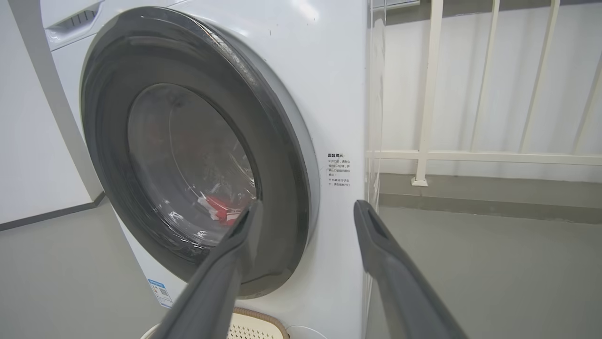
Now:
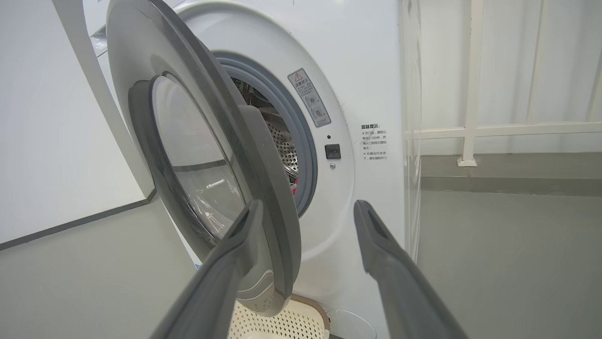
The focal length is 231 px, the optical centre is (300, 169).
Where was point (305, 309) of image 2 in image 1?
[264, 325]
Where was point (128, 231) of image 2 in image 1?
[70, 239]
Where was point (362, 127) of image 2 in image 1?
[328, 155]
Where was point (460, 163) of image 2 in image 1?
[413, 182]
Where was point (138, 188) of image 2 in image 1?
[85, 190]
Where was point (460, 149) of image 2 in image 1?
[414, 170]
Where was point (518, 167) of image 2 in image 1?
[462, 189]
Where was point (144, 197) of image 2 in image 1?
[90, 200]
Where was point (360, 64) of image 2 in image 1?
[330, 99]
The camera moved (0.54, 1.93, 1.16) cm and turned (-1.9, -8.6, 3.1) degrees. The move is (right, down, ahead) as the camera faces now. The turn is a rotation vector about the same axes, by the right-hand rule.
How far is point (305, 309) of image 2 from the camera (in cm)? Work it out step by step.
In image 1: (264, 325)
Lens distortion: small
With the camera's turn undone = (264, 325) rotated by (1.9, 8.6, -3.1) degrees = (307, 313)
Disparity in y = 313 - 309 = 4 px, too small to triangulate
Estimated depth ~ 45.7 cm
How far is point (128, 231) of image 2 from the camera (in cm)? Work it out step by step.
In image 1: (70, 239)
Lens distortion: too large to triangulate
Estimated depth ~ 115.4 cm
